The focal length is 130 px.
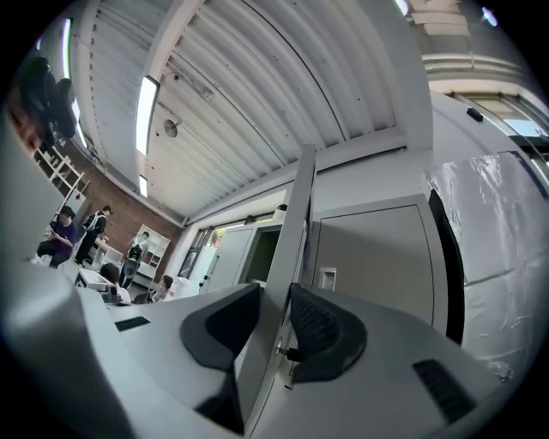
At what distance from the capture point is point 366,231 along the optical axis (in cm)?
27.4

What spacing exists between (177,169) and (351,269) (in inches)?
113.95

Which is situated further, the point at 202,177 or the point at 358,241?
the point at 202,177

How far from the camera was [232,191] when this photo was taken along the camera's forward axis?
222.9 cm

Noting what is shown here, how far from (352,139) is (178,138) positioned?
218.4 cm

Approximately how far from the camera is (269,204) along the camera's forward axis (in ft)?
5.685

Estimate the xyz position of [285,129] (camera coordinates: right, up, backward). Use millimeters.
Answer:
(99, 892, -1123)

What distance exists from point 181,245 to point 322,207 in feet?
13.292

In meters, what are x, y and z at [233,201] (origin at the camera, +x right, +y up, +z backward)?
(-0.703, 0.314, -2.132)

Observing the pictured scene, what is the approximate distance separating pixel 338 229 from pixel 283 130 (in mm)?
1222

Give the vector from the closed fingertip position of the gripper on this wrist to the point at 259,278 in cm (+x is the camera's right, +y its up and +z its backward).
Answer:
(-6.0, -19.4, -41.8)

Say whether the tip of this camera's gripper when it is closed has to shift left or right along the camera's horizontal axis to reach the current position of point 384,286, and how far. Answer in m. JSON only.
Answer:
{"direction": "right", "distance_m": 0.220}

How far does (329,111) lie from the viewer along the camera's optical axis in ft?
2.851

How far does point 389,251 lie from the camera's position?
0.217 meters

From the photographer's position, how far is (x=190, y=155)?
1675mm

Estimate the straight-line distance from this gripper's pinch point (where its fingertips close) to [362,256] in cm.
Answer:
25.1

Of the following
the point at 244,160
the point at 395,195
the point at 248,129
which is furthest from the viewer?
the point at 244,160

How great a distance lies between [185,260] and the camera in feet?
10.882

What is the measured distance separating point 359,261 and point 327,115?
1.229 meters

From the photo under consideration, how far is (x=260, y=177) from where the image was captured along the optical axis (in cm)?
177.4

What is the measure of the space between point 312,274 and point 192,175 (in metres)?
2.594

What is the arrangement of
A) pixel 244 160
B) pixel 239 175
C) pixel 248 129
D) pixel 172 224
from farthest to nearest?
pixel 172 224, pixel 239 175, pixel 244 160, pixel 248 129

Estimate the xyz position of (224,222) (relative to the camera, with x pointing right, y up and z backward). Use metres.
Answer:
(-1.140, -0.048, -2.794)

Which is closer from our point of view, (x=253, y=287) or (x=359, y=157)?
(x=253, y=287)

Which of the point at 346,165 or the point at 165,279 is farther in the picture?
the point at 165,279

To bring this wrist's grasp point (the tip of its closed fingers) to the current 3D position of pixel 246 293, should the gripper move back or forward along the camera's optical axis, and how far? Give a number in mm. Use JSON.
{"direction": "back", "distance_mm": 21}

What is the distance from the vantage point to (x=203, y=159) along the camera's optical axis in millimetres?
1712
